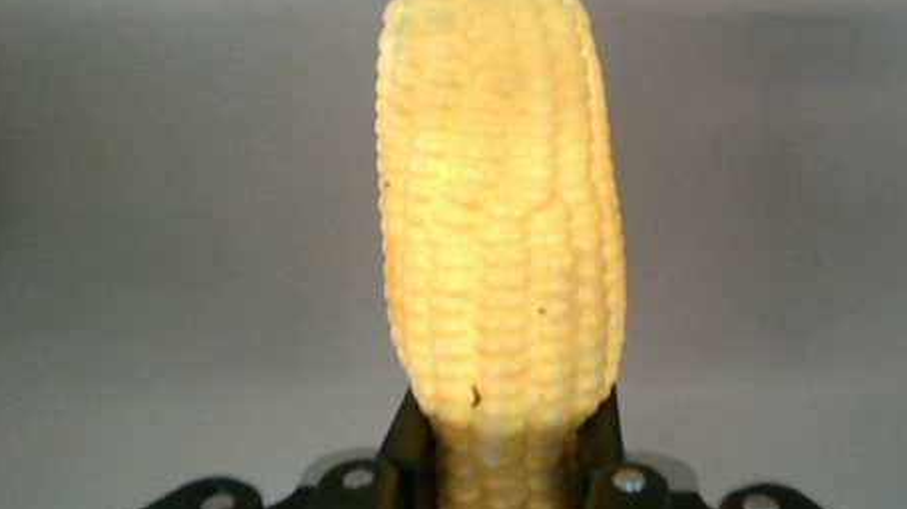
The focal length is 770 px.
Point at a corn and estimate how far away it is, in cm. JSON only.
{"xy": [504, 247], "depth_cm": 12.8}
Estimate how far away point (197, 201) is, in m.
0.331
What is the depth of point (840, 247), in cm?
34.1
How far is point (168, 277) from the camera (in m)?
0.342
